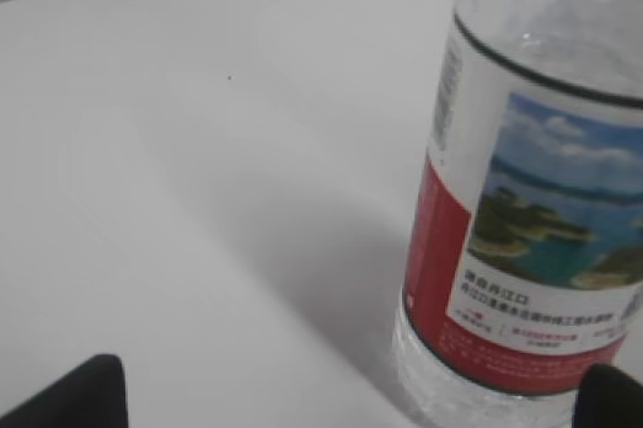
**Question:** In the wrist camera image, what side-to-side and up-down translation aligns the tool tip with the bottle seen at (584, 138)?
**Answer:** right 4.0 cm, then up 5.2 cm

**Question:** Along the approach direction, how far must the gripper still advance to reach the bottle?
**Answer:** 0.9 cm

